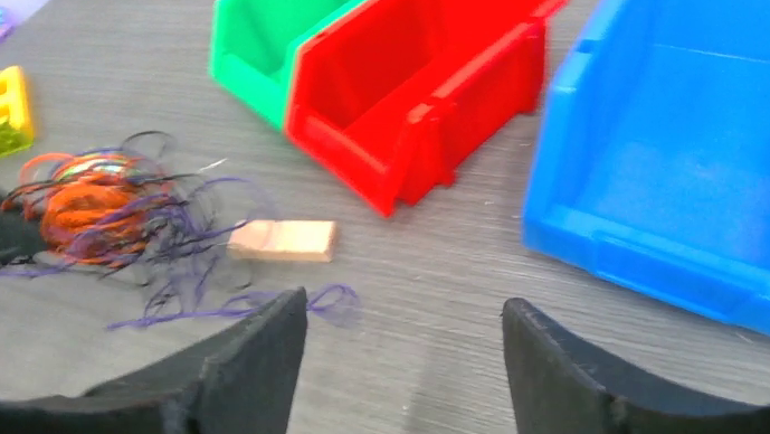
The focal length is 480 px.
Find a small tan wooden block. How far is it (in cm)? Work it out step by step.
Location: (265, 241)
Endpoints: (281, 259), (282, 220)
Apparent size = sqrt((282 - 281)^2 + (259 - 220)^2) = 39 px
Real size ≈ 2.8 cm
Distance = focal length * real size / apparent size = 480 * 2.8 / 39 = 34.5 cm
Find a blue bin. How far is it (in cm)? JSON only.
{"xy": [706, 185], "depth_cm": 30.0}
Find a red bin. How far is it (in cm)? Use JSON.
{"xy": [420, 71], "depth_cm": 40.7}
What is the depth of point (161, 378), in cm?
8.1
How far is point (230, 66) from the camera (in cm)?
40.6
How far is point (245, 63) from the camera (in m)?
0.424
